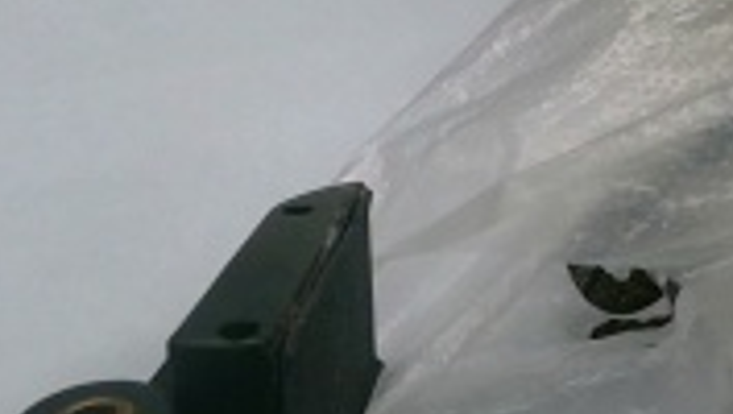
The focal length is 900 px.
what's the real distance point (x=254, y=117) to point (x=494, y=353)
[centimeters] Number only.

7.2

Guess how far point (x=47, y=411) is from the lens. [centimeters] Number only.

7.0

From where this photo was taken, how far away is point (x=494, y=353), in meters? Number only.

0.107

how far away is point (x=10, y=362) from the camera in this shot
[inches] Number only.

5.3

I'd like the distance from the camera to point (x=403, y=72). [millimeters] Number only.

167

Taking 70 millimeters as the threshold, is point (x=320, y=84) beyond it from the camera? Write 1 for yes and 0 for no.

1

